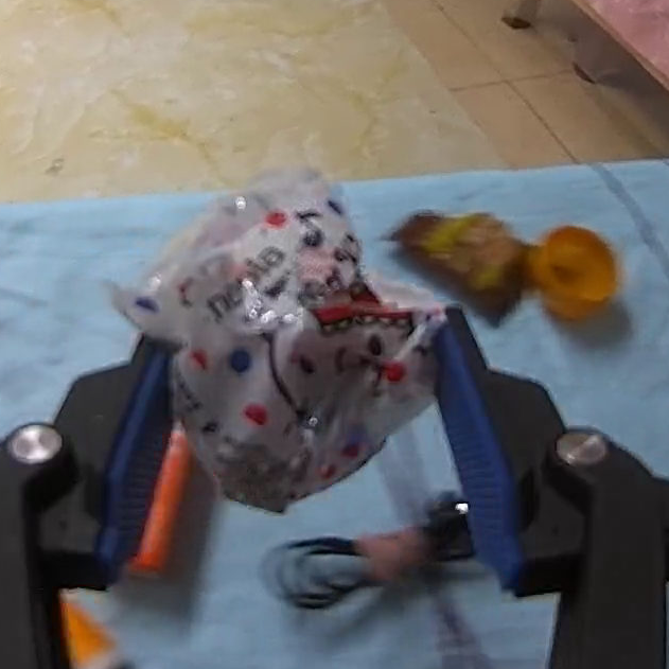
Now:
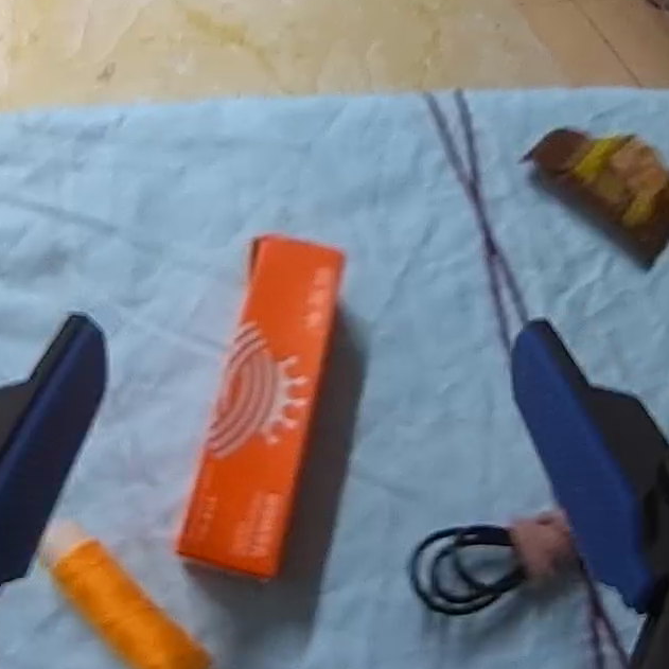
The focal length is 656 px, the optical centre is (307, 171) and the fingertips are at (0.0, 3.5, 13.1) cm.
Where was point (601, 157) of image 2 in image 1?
[453, 234]
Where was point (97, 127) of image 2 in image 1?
[26, 220]
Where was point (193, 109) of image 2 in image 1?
[112, 203]
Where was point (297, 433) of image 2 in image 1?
[180, 458]
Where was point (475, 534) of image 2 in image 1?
[327, 545]
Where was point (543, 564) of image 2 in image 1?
[388, 572]
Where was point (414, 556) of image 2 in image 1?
[280, 563]
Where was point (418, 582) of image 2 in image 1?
[284, 585]
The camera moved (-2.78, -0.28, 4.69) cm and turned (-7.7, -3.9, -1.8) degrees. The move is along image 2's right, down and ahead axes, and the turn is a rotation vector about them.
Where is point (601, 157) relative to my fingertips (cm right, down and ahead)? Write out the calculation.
Same point in image 1: (453, 234)
Lens distortion: too large to triangulate
Estimated depth ≈ 22.6 cm
Right of the camera ≈ 10.9 cm
Down from the camera ≈ -0.5 cm
Offset = (right, down, depth) − fingertips = (10.9, -0.5, 22.6) − (0.0, 3.5, 13.1) = (10.9, -4.0, 9.5) cm
Would the fingertips close on that exact spot? no
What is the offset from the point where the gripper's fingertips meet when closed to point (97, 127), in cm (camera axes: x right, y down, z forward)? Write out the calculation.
Same point in image 1: (26, 220)
Lens distortion: too large to triangulate
Estimated depth ≈ 23.1 cm
Right of the camera ≈ -7.7 cm
Down from the camera ≈ -1.6 cm
Offset = (right, down, depth) − fingertips = (-7.7, -1.6, 23.1) − (0.0, 3.5, 13.1) = (-7.7, -5.1, 10.0) cm
Would the fingertips close on that exact spot? no
